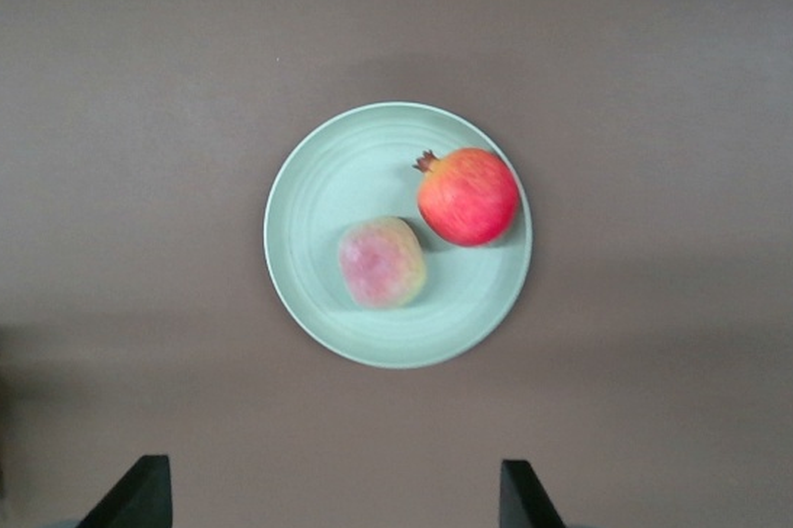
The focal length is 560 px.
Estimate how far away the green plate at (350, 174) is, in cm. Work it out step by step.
True size ≈ 23.1 cm
Opposite edges: (397, 102), (397, 367)
Size in the image = 367 − 102 = 265 px
Distance = focal length × true size ÷ size in the image = 560 × 23.1 ÷ 265 = 48.8 cm
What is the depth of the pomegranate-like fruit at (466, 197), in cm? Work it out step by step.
True size ≈ 7.6 cm
Opposite edges: (417, 201), (517, 193)
Size in the image = √((517 − 417)² + (201 − 193)²) = 100 px
Distance = focal length × true size ÷ size in the image = 560 × 7.6 ÷ 100 = 42.6 cm
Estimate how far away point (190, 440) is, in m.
0.558
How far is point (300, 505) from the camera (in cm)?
55.8
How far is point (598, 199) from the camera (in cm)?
48.1
